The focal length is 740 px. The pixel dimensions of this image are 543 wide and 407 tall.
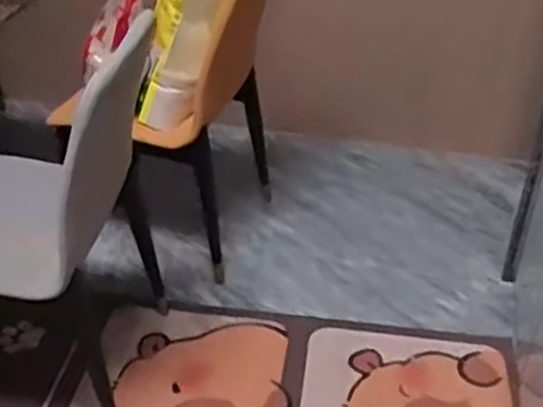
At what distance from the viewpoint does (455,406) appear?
5.557 feet

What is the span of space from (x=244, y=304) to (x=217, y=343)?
154mm

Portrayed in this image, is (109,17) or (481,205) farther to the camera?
(481,205)

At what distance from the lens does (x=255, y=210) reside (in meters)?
2.33

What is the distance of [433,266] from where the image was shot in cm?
207.2

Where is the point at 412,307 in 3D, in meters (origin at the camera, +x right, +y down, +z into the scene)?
(0.372, 0.276, 1.985)

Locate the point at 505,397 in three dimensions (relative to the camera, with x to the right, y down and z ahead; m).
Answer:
(0.522, 0.434, 1.683)

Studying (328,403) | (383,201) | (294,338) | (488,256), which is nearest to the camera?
(328,403)

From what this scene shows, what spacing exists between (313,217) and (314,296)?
0.35 metres

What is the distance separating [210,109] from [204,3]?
251 mm

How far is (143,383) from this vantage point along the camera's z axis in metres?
1.77

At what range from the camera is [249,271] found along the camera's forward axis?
2.10 meters

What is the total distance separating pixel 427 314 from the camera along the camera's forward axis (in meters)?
1.96

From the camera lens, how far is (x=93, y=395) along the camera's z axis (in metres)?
1.72

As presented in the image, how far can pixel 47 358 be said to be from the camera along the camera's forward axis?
6.507ft

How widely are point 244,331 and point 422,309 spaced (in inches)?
18.62

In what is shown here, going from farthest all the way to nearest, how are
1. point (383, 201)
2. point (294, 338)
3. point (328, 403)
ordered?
point (383, 201)
point (294, 338)
point (328, 403)

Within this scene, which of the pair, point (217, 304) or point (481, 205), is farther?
point (481, 205)

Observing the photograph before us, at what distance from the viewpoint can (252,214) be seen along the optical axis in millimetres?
2317

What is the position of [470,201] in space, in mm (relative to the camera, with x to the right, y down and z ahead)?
(584, -6, 2211)

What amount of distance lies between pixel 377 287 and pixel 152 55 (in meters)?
0.86

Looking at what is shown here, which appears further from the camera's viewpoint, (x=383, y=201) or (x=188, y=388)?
(x=383, y=201)

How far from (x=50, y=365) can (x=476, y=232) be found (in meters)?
1.23
